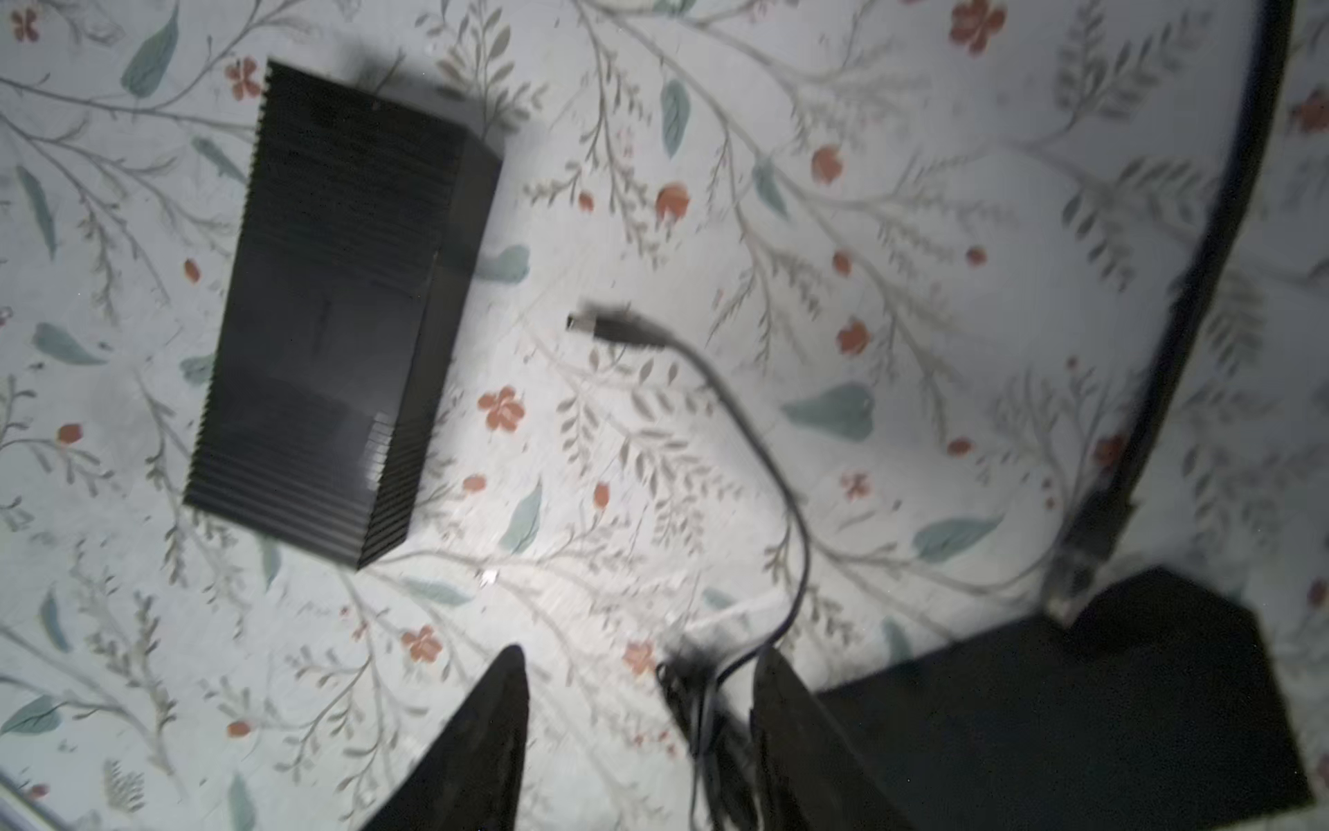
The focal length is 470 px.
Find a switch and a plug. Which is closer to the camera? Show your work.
Switch: at (344, 309), depth ≈ 14.9 cm
Plug: at (597, 323), depth ≈ 16.9 cm
Compare the depths: 14.9 < 16.9
Closer: switch
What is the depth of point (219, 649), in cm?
19.5
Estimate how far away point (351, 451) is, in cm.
15.3
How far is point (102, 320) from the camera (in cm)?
18.3
